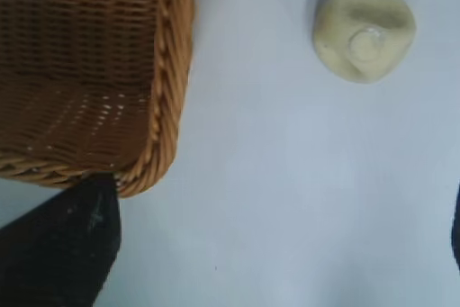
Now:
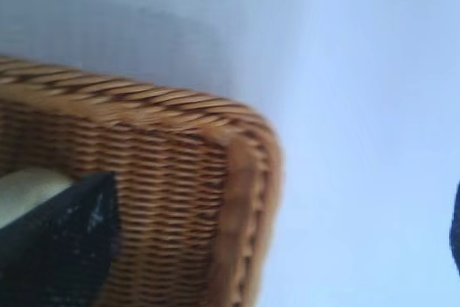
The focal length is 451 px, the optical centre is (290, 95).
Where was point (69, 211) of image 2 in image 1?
on the gripper
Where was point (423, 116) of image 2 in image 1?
out of view
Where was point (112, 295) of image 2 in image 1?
[84, 77]
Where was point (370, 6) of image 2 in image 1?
out of view
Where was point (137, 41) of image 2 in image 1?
out of view
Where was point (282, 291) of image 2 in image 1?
[249, 72]
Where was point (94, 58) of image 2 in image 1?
out of view
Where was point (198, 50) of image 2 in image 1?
out of view
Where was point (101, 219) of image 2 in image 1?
on the gripper
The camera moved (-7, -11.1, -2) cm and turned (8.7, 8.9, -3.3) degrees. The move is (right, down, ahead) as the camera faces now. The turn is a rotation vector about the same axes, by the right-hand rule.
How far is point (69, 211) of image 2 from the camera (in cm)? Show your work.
Match in image 1: it moves with the camera, so can't triangulate
Depth by eye ~ 9.3 cm
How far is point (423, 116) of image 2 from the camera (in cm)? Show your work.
Match in image 1: out of view, so can't triangulate
Depth by eye ~ 32.0 cm
